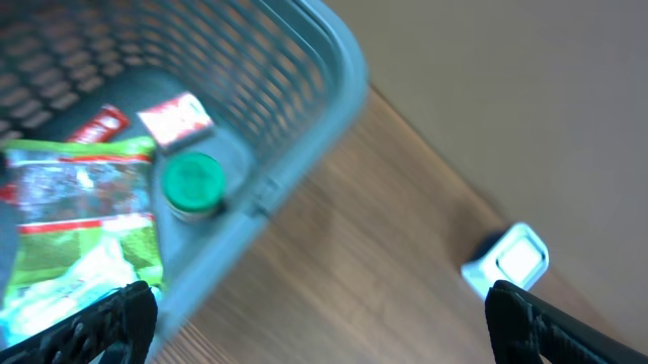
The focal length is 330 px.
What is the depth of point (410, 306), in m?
0.538
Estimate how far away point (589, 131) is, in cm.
45.5
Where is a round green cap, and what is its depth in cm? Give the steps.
Pixel: (193, 184)
Endpoints: (163, 182), (226, 182)
Apparent span = 226 − 163 = 63 px
True span ≈ 6.5 cm
Depth = focal length × true span ÷ apparent span = 330 × 6.5 ÷ 63 = 34.0 cm
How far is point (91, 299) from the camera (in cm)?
34.0
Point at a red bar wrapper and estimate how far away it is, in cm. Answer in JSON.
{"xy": [98, 127], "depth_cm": 40.5}
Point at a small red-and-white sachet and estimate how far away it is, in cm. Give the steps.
Pixel: (177, 119)
Endpoints: (150, 131), (203, 108)
Apparent span = √((203 − 150)² + (131 − 108)²) = 58 px
True span ≈ 7.4 cm
Depth = focal length × true span ÷ apparent span = 330 × 7.4 ÷ 58 = 42.1 cm
